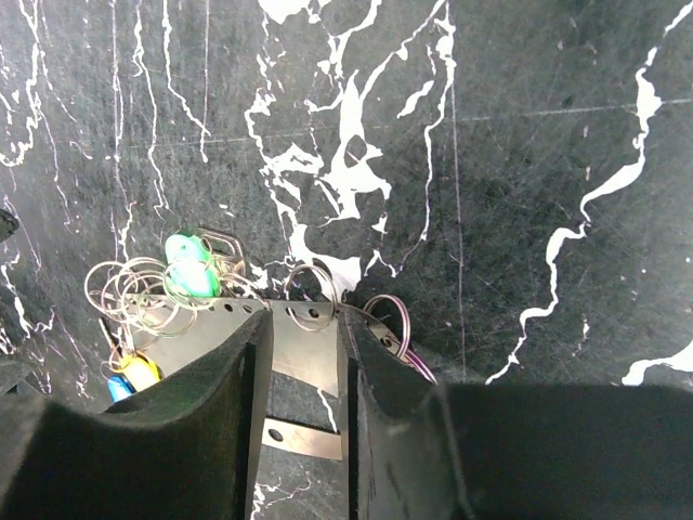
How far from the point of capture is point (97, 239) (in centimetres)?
21.4

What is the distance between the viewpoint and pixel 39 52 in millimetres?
177

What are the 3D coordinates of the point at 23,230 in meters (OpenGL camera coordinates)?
(-0.174, 0.016, -0.244)

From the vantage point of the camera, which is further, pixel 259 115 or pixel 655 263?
pixel 259 115

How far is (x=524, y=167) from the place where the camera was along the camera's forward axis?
0.114m

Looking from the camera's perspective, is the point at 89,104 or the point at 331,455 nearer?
the point at 89,104

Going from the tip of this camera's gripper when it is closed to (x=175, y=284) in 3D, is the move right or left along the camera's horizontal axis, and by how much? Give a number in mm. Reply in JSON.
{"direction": "left", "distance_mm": 58}

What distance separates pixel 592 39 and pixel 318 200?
0.081m

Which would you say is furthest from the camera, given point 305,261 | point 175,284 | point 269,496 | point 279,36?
point 269,496

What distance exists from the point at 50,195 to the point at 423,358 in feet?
0.617

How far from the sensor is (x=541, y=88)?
0.346 ft

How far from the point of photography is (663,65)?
3.71 inches

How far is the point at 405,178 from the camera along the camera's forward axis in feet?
0.425

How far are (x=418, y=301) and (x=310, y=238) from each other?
4.0 cm

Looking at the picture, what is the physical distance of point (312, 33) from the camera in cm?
12.4

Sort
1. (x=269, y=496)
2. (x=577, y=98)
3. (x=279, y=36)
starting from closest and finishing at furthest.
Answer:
(x=577, y=98) → (x=279, y=36) → (x=269, y=496)

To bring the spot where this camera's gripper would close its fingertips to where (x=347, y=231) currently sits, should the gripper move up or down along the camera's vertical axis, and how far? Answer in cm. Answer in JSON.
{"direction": "up", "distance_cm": 2.8}

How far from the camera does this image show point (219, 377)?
0.088 m

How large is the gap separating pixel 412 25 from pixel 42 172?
0.612 ft

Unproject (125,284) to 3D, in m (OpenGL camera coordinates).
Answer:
(-0.105, -0.012, -0.218)

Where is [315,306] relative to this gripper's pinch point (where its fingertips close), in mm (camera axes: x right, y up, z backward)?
(3, 3, -16)

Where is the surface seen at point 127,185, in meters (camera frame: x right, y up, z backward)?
(-0.089, 0.030, -0.187)

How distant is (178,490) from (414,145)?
0.098 metres

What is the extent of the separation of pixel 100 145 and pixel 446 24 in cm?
14.3

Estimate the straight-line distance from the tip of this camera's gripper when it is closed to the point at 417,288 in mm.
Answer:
37

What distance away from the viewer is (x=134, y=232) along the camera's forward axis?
198 millimetres

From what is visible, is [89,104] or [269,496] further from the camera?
[269,496]
